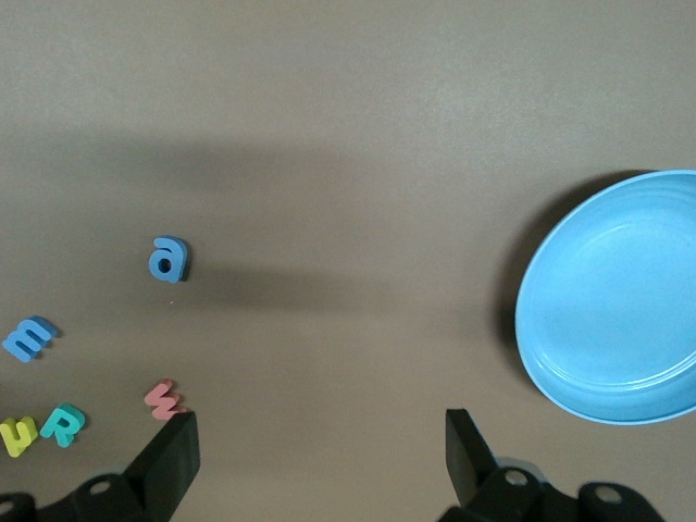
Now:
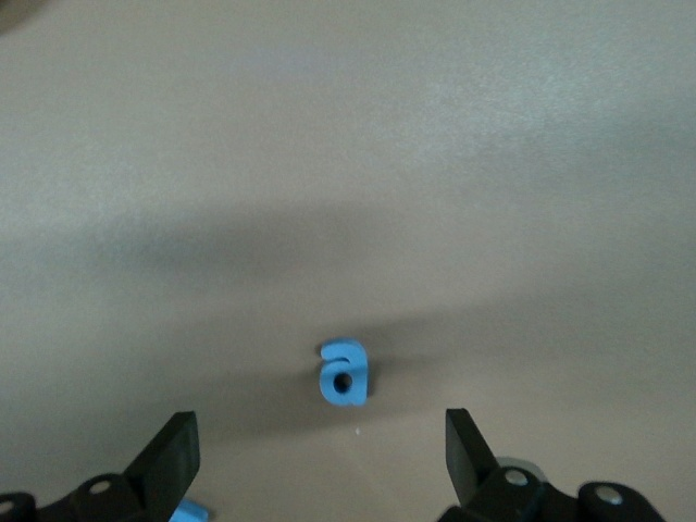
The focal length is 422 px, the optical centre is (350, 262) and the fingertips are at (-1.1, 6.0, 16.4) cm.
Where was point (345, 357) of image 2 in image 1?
[169, 248]
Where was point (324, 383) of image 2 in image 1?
[152, 262]
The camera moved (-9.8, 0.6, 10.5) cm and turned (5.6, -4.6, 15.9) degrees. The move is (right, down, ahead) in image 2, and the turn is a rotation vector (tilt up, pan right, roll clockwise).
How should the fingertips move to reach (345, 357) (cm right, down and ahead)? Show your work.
Same point in image 1: (169, 248)
Lens distortion: small
Corrected for the turn = (169, 248) rotated by (-5.6, 4.6, -15.9) degrees = (215, 333)
Disparity in x = 215 − 345 = -130 px
Pixels from centre = 215 − 350 = -135 px
Depth = (focal length × move right − pixels from centre × move ahead) / disparity = (422 × (-9.8) − (-135) × 10.5) / (-130) = (-4135.6 − (-1417.5)) / (-130) = -2718.1 / (-130) = 20.9 cm
Right of the camera = (x − centre x) × depth / focal length = (345 − 350) × 20.9 / 422 = -0.2 cm
Down from the camera = (y − centre y) × depth / focal length = (357 − 262) × 20.9 / 422 = 4.7 cm
From the fingertips = (right, down, depth) − fingertips = (-0.2, 4.7, 20.9) − (-1.1, 6.0, 16.4) = (0.9, -1.3, 4.5) cm
Between the fingers? no
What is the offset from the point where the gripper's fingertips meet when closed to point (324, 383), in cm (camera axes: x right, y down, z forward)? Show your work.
Same point in image 1: (152, 262)
Lens distortion: small
Corrected for the turn = (152, 262) rotated by (-5.6, 4.6, -15.9) degrees = (203, 351)
Disparity in x = 203 − 324 = -121 px
Pixels from centre = 203 − 350 = -147 px
Depth = (focal length × move right − pixels from centre × move ahead) / disparity = (422 × (-9.8) − (-147) × 10.5) / (-121) = (-4135.6 − (-1543.5)) / (-121) = -2592.1 / (-121) = 21.4 cm
Right of the camera = (x − centre x) × depth / focal length = (324 − 350) × 21.4 / 422 = -1.3 cm
Down from the camera = (y − centre y) × depth / focal length = (383 − 262) × 21.4 / 422 = 6.1 cm
From the fingertips = (right, down, depth) − fingertips = (-1.3, 6.1, 21.4) − (-1.1, 6.0, 16.4) = (-0.2, 0.1, 5.0) cm
Between the fingers? no
